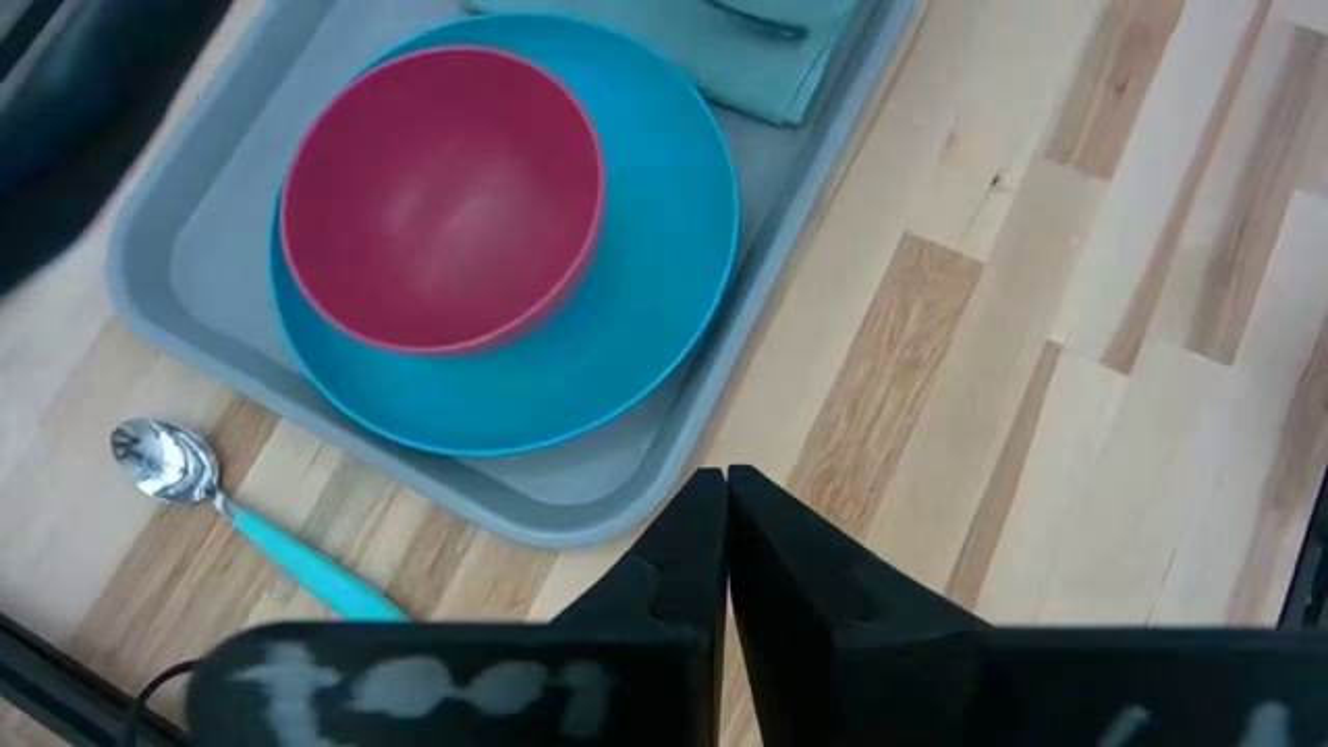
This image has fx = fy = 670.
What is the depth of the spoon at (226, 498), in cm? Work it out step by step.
Physical size ≈ 17.4 cm
Edges: (114, 429), (385, 596)
Size in pixels = √((385 - 114)² + (596 - 429)²) = 318 px
Distance = focal length × physical size / size in pixels = 670 × 17.4 / 318 = 36.7 cm
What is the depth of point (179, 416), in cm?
37.8
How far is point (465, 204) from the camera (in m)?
0.379
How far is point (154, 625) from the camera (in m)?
0.353
